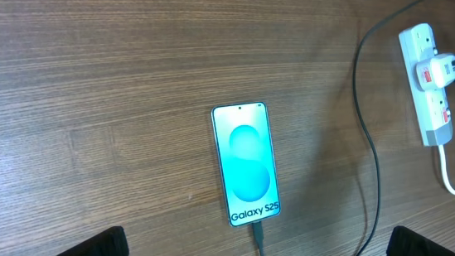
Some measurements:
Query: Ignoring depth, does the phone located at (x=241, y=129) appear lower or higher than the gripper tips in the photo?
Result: The phone located at (x=241, y=129) is higher in the photo.
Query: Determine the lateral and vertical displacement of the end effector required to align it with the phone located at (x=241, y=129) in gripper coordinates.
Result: Move 0.022 meters left and 0.054 meters down.
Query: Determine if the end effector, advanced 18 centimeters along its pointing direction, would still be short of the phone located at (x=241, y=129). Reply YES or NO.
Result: YES
